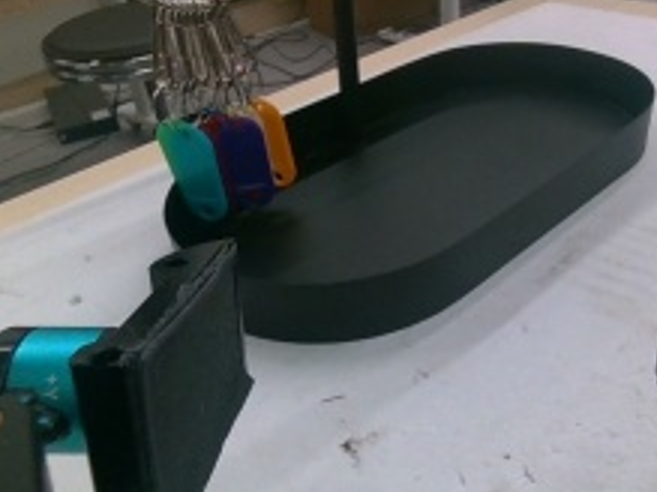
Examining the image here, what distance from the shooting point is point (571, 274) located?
27.3 centimetres

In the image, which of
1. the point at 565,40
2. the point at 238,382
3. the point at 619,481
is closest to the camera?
the point at 238,382

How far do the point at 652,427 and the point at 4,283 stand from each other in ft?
0.94

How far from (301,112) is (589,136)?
0.558ft

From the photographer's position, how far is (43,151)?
2.02 meters

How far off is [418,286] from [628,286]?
0.09 meters

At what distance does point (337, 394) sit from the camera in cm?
23.5

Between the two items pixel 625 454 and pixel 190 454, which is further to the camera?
pixel 625 454

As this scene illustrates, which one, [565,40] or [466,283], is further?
[565,40]

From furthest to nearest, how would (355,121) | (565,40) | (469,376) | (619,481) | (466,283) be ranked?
1. (565,40)
2. (355,121)
3. (466,283)
4. (469,376)
5. (619,481)

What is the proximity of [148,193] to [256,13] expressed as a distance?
2521 millimetres

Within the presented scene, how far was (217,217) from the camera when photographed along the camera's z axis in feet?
1.02

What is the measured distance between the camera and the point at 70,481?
220 millimetres

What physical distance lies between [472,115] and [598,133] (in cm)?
8.0

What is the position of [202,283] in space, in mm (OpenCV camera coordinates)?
(-17, 5, 94)

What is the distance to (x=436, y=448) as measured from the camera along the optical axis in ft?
0.69

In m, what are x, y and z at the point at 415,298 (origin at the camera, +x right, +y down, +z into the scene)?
(0.035, 0.021, 0.253)

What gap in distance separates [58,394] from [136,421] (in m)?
0.01

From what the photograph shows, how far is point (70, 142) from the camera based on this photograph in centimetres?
205.5

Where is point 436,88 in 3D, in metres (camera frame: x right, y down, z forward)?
(0.073, -0.105, 0.436)

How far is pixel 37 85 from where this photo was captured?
2.32 meters

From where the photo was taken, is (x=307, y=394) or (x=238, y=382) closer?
(x=238, y=382)

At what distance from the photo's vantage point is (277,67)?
2416 mm
